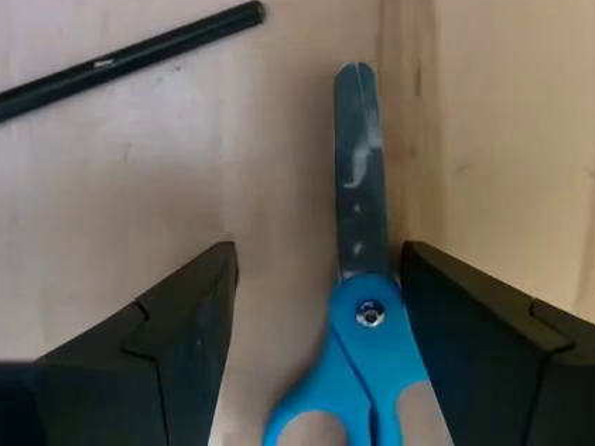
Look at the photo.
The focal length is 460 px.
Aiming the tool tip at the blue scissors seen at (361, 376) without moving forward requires 0.7 cm right and 2.2 cm down.
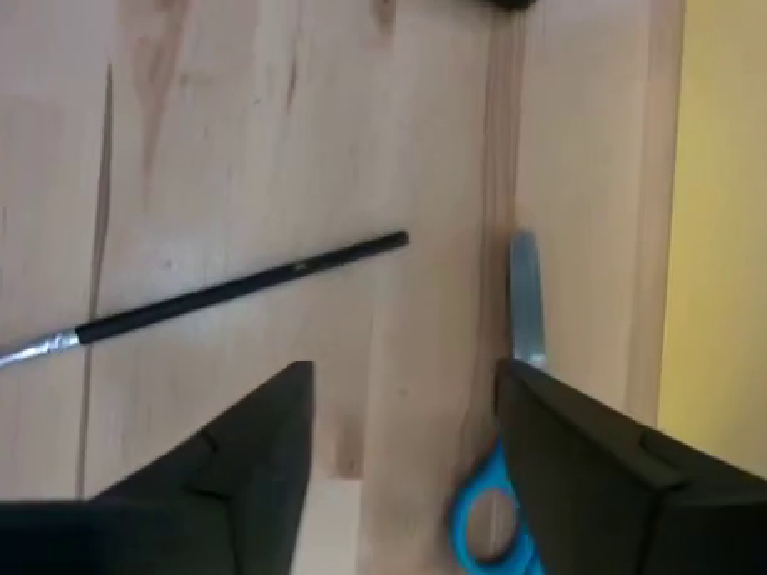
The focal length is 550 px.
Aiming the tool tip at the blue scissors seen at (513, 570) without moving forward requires 3.8 cm right and 9.0 cm down.
